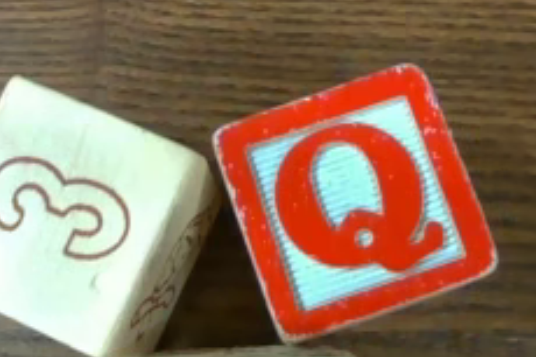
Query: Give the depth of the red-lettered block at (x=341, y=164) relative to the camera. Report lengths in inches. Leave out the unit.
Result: 3.9
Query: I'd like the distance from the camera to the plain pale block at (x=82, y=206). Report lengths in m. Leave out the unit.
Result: 0.100
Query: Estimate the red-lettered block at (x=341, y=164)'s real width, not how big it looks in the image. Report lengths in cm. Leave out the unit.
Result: 3.0
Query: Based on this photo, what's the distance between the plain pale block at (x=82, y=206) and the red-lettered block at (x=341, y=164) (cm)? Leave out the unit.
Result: 3.4
